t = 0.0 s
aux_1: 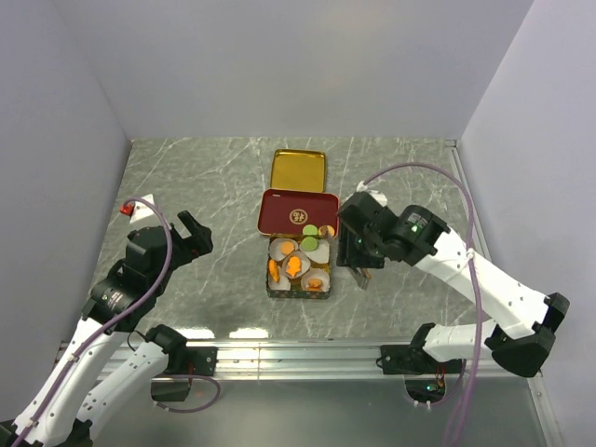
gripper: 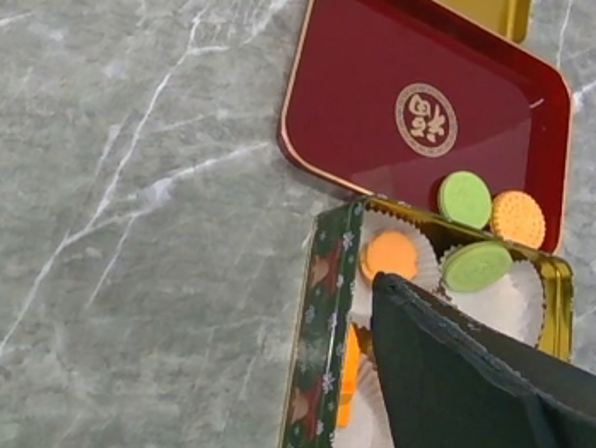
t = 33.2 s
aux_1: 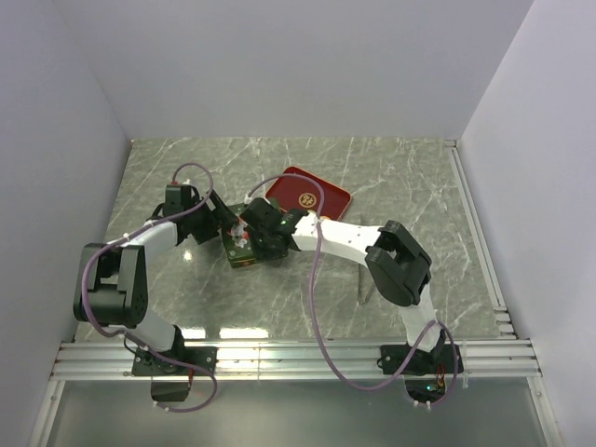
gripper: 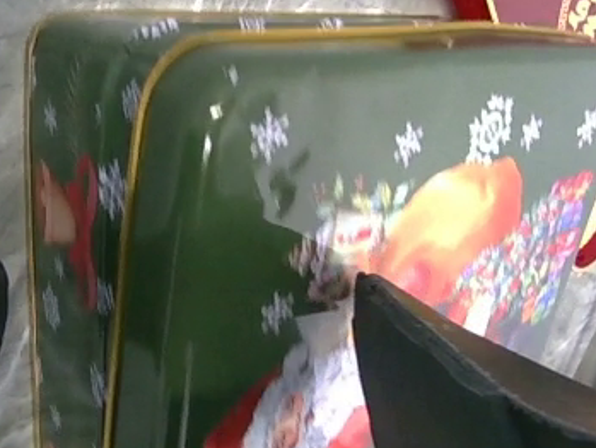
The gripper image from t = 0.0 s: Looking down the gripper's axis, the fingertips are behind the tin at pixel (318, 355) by 0.097 m.
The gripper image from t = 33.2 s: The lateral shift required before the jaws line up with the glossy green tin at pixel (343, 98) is 0.033 m right.
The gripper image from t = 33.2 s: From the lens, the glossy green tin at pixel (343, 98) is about 0.129 m away.
